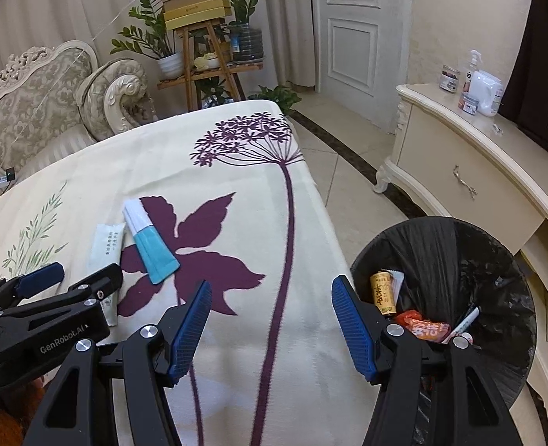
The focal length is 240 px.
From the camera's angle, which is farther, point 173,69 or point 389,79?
point 389,79

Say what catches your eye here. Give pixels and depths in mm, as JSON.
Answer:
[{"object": "black trash bin", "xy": [464, 258], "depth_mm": 257}]

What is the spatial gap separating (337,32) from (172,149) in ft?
5.94

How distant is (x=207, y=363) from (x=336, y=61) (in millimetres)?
2009

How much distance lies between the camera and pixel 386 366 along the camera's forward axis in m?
0.06

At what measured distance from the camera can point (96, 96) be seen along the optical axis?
70.5 centimetres

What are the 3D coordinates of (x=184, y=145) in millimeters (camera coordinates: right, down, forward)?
(-106, -93, 262)

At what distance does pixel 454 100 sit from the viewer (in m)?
0.62

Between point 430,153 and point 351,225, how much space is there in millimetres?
436

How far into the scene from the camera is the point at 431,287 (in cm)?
25.0

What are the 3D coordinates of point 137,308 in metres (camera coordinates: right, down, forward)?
(-0.091, 0.058, 0.136)

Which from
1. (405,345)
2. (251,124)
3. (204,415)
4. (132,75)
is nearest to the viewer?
(405,345)

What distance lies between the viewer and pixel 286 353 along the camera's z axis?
11.3cm

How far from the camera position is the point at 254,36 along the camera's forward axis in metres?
0.93

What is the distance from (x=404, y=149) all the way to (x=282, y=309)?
2.998 ft

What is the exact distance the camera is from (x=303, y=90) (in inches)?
75.90

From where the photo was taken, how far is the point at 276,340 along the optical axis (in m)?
0.12

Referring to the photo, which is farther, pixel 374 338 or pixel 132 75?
pixel 132 75
